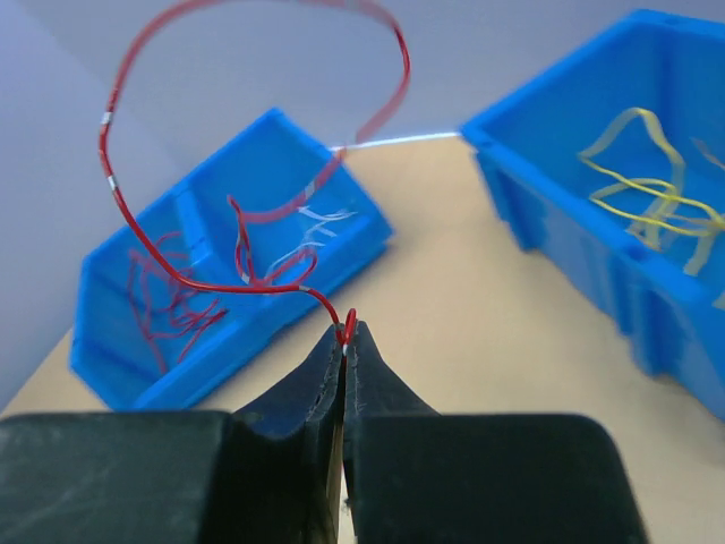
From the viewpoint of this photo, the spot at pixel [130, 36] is 25.8 inches away.
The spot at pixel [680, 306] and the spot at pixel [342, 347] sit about 6.2 inches from each other.
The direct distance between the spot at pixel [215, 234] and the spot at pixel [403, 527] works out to 18.6 inches.
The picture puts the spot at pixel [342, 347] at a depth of 4.6 inches.
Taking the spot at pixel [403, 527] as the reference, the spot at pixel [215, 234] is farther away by 17.4 inches.
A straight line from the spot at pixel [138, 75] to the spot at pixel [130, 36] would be 3.1 inches long.
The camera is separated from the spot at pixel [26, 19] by 26.7 inches.
